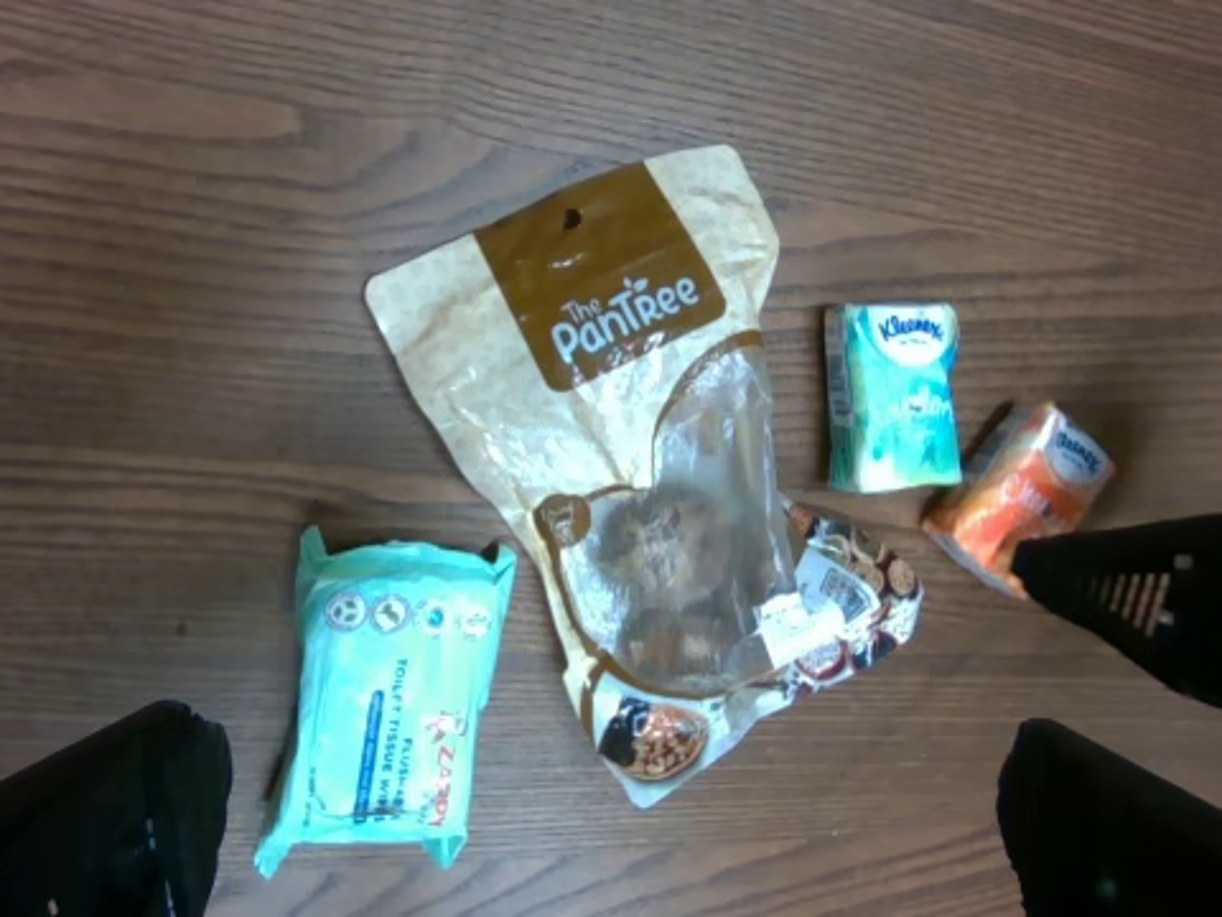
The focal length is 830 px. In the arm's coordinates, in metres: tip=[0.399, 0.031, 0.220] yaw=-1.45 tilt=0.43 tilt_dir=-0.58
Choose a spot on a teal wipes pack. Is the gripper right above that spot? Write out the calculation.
Teal wipes pack: at (403, 602)
Spot straight below the gripper: (432, 472)
Error right in the image: about -0.013 m
Error up in the image: about -0.043 m
Image right, in the arm's axes = (cos(yaw), sin(yaw)) = (cos(-1.45), sin(-1.45)) = (0.121, -0.993)
Image up, in the arm's axes = (-sin(yaw), cos(yaw)) = (0.993, 0.121)
Move = error right * image right + error up * image up = -0.013 * (0.121, -0.993) + (-0.043) * (0.993, 0.121) = (-0.044, 0.008) m
New position = tip + move = (0.399, 0.031) + (-0.044, 0.008) = (0.355, 0.039) m
Distance to move = sqrt((-0.044)^2 + 0.008^2) = 0.045 m
Lined up (within 0.02 m)? 0.045 >= 0.02, so no
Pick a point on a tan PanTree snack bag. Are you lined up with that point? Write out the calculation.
Tan PanTree snack bag: at (571, 332)
Spot straight below the gripper: (432, 472)
Error right in the image: about 0.045 m
Error up in the image: about 0.052 m
Image right, in the arm's axes = (cos(yaw), sin(yaw)) = (cos(-1.45), sin(-1.45)) = (0.121, -0.993)
Image up, in the arm's axes = (-sin(yaw), cos(yaw)) = (0.993, 0.121)
Move = error right * image right + error up * image up = 0.045 * (0.121, -0.993) + 0.052 * (0.993, 0.121) = (0.057, -0.038) m
New position = tip + move = (0.399, 0.031) + (0.057, -0.038) = (0.456, -0.007) m
Distance to move = sqrt(0.057^2 + (-0.038)^2) = 0.069 m
Lined up (within 0.02 m)? 0.069 >= 0.02, so no
